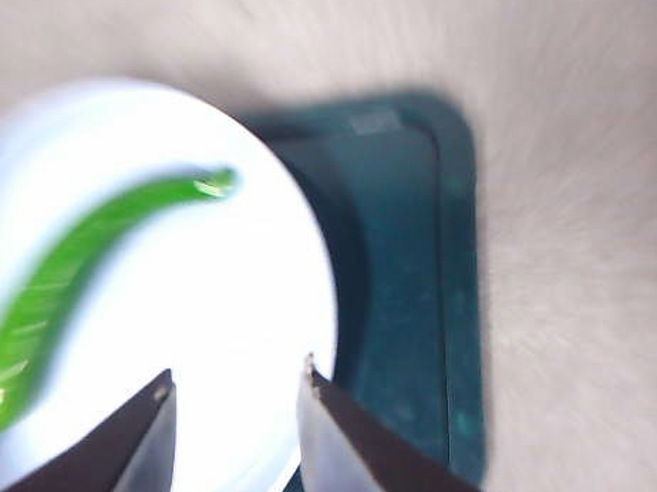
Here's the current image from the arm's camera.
How far is the pepper laterally from where the fingertips are?
left: 2.9 in
How far ahead along the tool axis is the pepper from the TCP?
5.9 in
